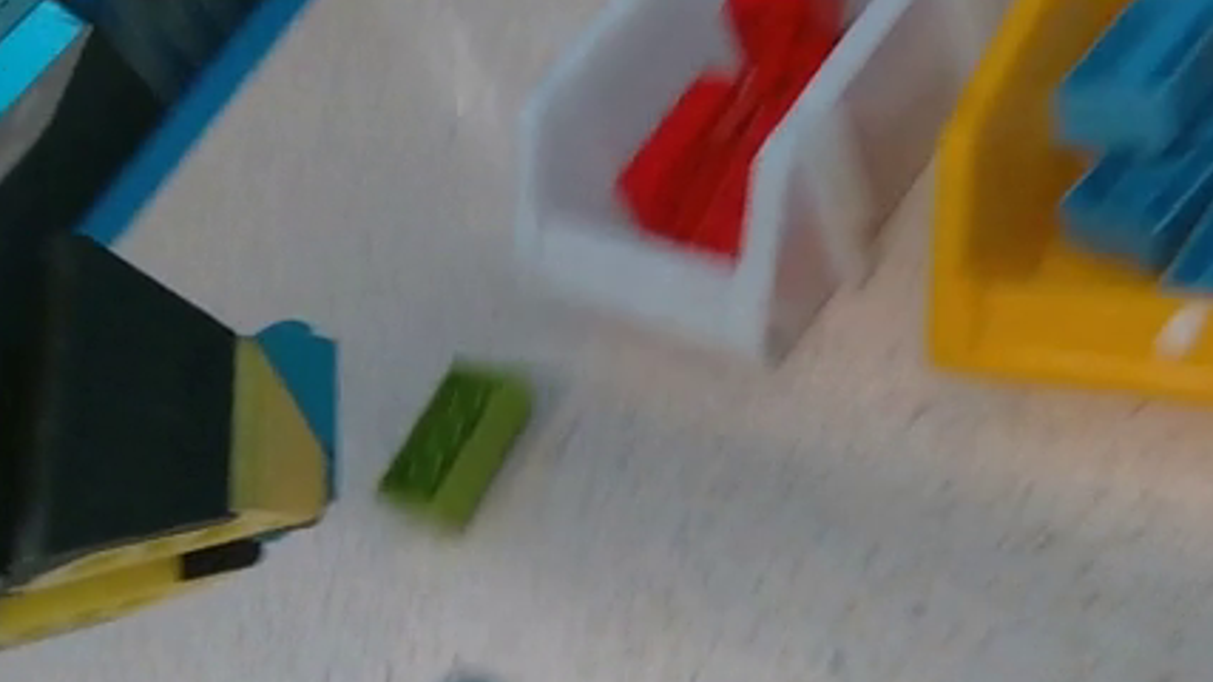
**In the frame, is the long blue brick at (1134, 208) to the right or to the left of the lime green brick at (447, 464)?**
Right.

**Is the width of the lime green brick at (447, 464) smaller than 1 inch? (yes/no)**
No.

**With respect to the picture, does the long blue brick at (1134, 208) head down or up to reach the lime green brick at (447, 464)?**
Down.

